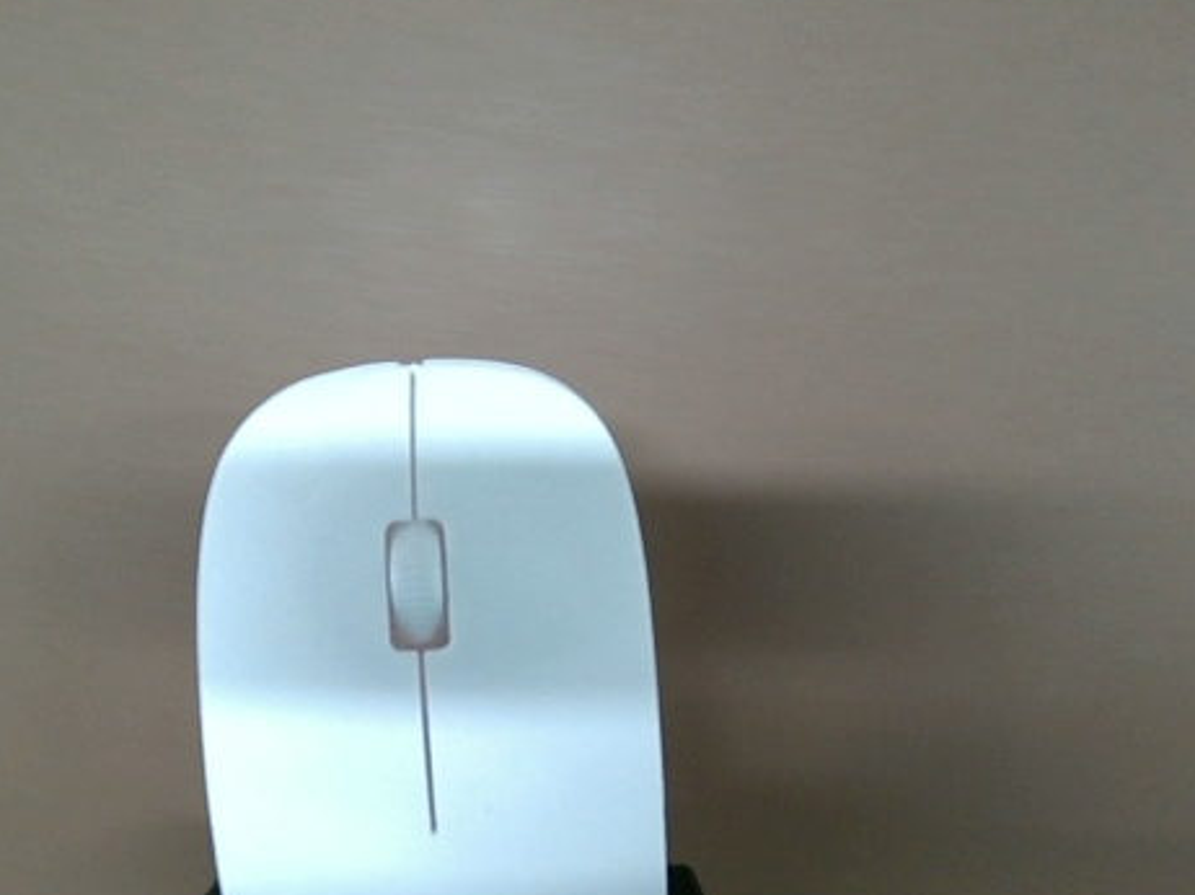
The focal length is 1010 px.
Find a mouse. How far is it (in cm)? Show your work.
Location: (430, 673)
Edges: (206, 764), (657, 736)
Size in pixels = √((657 - 206)² + (764 - 736)²) = 452 px
True size ≈ 5.9 cm
Distance from the camera = focal length · true size / size in pixels = 1010 · 5.9 / 452 = 13.2 cm
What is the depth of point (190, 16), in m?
0.171
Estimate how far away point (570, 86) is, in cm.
17.1
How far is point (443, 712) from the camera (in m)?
0.130
